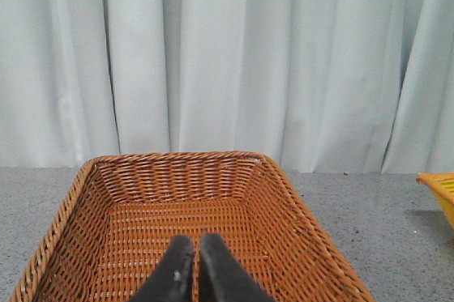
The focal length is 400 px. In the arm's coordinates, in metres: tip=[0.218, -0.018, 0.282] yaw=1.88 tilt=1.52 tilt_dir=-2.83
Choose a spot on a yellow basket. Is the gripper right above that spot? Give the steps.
Yellow basket: at (440, 184)
Where the gripper would land: below the picture
Offset right in the picture ≈ 0.287 m
Offset up in the picture ≈ 0.314 m
Picture right, in the arm's axes = (cos(yaw), sin(yaw)) = (cos(1.88), sin(1.88)) = (-0.304, 0.953)
Picture up, in the arm's axes = (-sin(yaw), cos(yaw)) = (-0.953, -0.304)
Move = offset right × picture right + offset up × picture up = 0.287 × (-0.304, 0.953) + 0.314 × (-0.953, -0.304) = (-0.386, 0.178) m
Target = tip + move = (0.218, -0.018) + (-0.386, 0.178) = (-0.168, 0.160) m
Length of the move = √((-0.386)² + 0.178²) = 0.425 m
Lined up (within 0.02 m)? 0.425 ≥ 0.02, so no
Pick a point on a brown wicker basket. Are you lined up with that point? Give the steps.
Brown wicker basket: at (126, 202)
Where the gripper would land: below the picture
Offset right in the picture ≈ -0.074 m
Offset up in the picture ≈ 0.362 m
Picture right, in the arm's axes = (cos(yaw), sin(yaw)) = (cos(1.88), sin(1.88)) = (-0.304, 0.953)
Picture up, in the arm's axes = (-sin(yaw), cos(yaw)) = (-0.953, -0.304)
Move = offset right × picture right + offset up × picture up = -0.074 × (-0.304, 0.953) + 0.362 × (-0.953, -0.304) = (-0.322, -0.181) m
Target = tip + move = (0.218, -0.018) + (-0.322, -0.181) = (-0.104, -0.199) m
Length of the move = √((-0.322)² + (-0.181)²) = 0.369 m
Lined up (within 0.02 m)? 0.369 ≥ 0.02, so no
